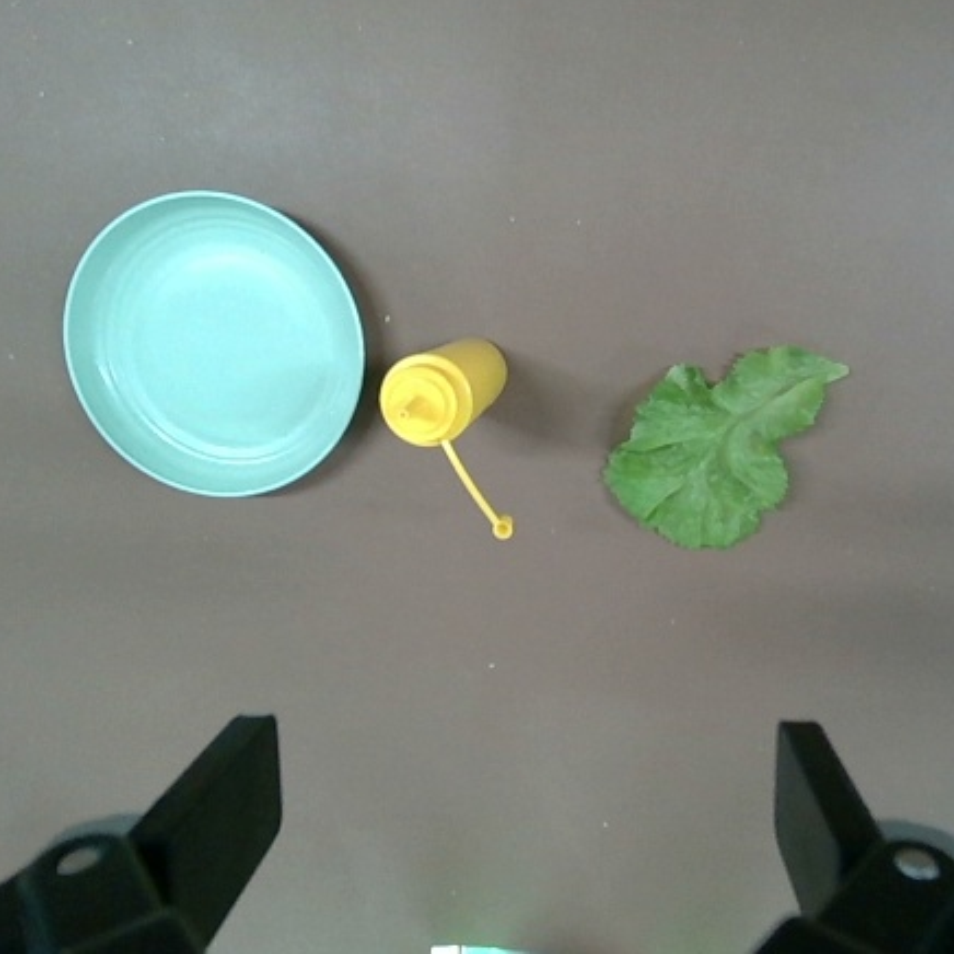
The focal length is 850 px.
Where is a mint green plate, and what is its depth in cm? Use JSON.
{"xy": [217, 340], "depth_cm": 56.5}
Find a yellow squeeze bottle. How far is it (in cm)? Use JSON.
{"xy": [443, 392], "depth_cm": 41.8}
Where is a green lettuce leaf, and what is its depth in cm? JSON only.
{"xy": [720, 447], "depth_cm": 55.8}
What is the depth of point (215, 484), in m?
0.568
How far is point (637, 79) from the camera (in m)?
0.527
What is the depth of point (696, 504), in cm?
57.2
